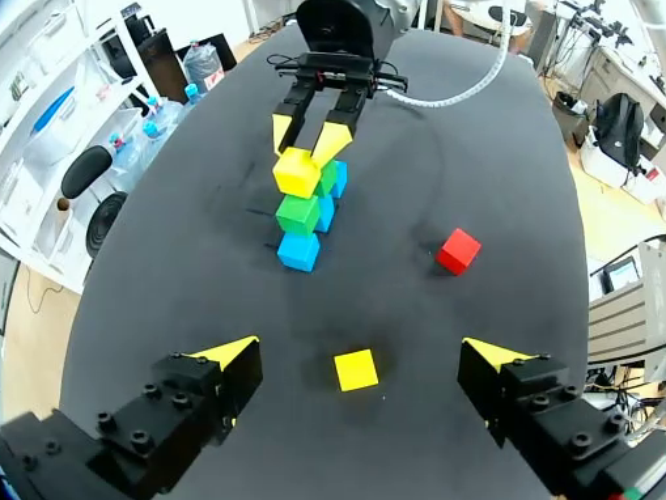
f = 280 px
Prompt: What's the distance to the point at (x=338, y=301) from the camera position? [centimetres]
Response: 26.6 centimetres

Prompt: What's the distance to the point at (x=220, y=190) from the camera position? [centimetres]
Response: 34.0 centimetres

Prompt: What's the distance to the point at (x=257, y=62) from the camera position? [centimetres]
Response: 49.4 centimetres

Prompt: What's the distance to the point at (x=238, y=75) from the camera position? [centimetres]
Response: 47.5 centimetres

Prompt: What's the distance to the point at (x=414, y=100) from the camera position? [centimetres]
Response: 36.7 centimetres

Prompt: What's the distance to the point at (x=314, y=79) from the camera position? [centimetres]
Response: 22.9 centimetres

